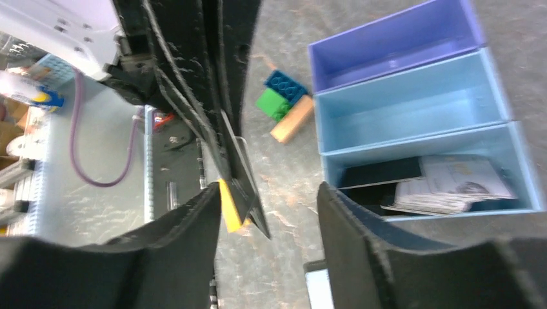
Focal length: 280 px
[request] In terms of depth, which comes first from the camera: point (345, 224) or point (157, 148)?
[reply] Point (345, 224), I think.
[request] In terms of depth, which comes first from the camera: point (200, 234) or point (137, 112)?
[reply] Point (200, 234), I think.
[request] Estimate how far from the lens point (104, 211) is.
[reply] Estimated at 21.3 in.
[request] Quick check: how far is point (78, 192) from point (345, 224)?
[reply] About 26.5 in, straight-line.
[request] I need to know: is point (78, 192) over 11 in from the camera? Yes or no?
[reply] yes
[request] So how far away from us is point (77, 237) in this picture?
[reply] 21.8 in.
